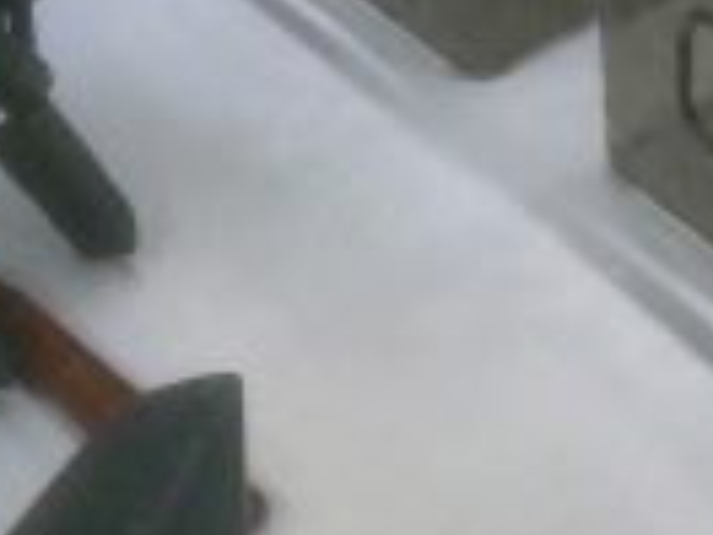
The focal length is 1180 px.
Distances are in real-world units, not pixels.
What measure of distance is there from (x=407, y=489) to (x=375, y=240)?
77 millimetres

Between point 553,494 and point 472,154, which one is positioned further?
point 472,154

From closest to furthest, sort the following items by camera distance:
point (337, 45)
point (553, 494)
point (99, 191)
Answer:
point (553, 494) → point (99, 191) → point (337, 45)

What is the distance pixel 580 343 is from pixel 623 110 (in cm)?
5.8

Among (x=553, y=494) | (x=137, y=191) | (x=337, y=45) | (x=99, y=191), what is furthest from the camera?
(x=337, y=45)

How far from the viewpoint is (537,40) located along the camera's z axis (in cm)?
33.8

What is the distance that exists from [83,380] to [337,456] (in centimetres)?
6.1

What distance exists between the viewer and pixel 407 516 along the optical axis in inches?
9.25

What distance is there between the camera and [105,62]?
1.237 feet

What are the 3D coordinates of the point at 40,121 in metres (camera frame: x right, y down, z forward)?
(-0.073, -0.033, 0.287)

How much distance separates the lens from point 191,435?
3.47 inches

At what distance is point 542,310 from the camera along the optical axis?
269 mm

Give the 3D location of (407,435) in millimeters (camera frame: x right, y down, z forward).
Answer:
(11, 36, 250)

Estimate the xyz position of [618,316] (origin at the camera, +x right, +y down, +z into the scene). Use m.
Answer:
(0.060, 0.011, 0.263)

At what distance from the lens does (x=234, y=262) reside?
30.1cm

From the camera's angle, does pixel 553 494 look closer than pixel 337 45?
Yes

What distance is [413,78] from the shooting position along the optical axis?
1.125 feet

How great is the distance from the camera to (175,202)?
12.69 inches

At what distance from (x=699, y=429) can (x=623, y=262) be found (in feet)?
0.17

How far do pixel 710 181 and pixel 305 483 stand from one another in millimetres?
111

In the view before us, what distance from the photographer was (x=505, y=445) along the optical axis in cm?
24.3

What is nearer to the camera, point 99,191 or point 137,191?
point 99,191

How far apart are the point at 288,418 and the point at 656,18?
0.12 metres
